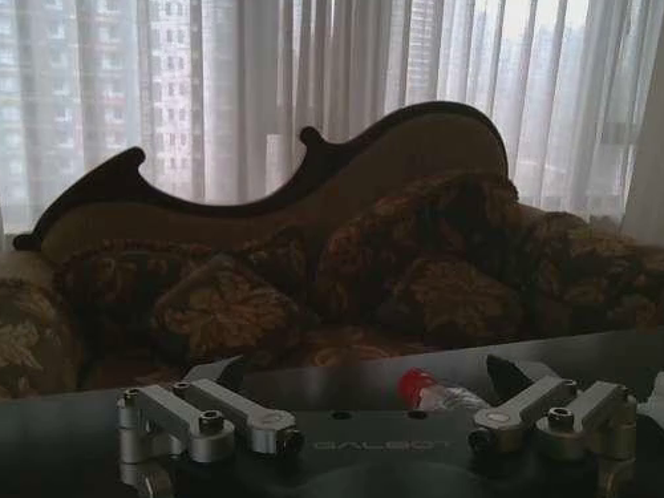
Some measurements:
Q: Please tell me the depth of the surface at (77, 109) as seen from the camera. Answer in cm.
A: About 202.0 centimeters from the camera.
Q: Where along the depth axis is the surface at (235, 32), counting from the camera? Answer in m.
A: Roughly 2.124 meters from the viewpoint.
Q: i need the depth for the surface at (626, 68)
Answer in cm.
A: About 281.3 centimeters.
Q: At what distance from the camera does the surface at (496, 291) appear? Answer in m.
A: Looks like 1.554 meters.
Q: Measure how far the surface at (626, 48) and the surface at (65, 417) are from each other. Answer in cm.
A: roughly 320.0 centimeters
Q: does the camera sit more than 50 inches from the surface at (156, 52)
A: Yep.
